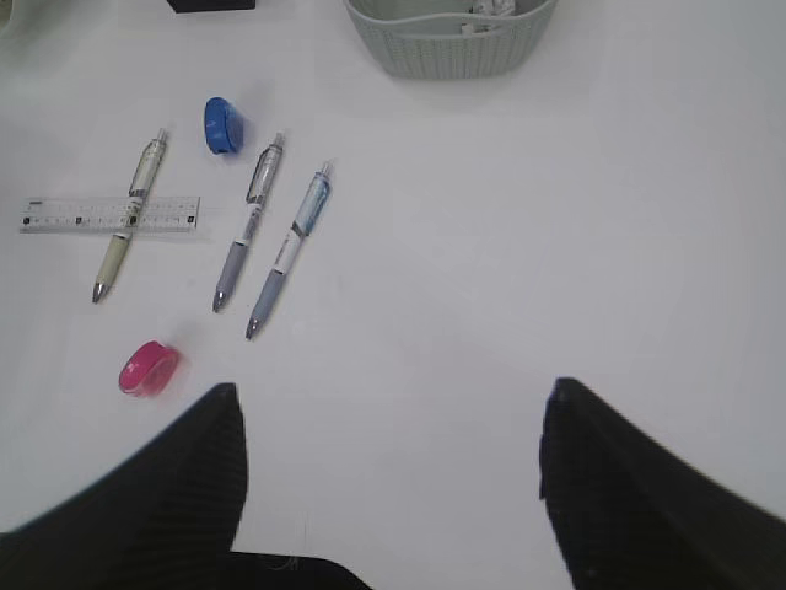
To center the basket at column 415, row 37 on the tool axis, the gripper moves 2.4cm right and 4.8cm up.
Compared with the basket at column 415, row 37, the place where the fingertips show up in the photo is lower.
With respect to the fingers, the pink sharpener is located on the left.
